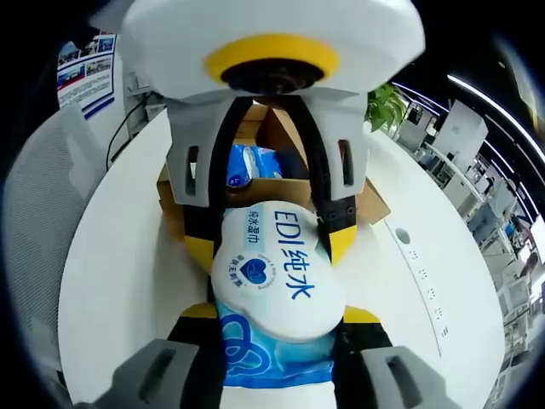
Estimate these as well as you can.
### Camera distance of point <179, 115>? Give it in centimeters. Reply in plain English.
The estimated depth of point <179, 115> from the camera is 6 cm.

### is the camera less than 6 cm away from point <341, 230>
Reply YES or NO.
NO

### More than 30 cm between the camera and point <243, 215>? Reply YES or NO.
NO

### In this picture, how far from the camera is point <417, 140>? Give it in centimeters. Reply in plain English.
Point <417, 140> is at a depth of 244 cm.

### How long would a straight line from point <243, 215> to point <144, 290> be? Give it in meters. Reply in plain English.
Point <243, 215> and point <144, 290> are 0.15 m apart.

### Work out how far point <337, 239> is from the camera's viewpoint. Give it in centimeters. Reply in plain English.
The distance between the lens and point <337, 239> is 11 cm.

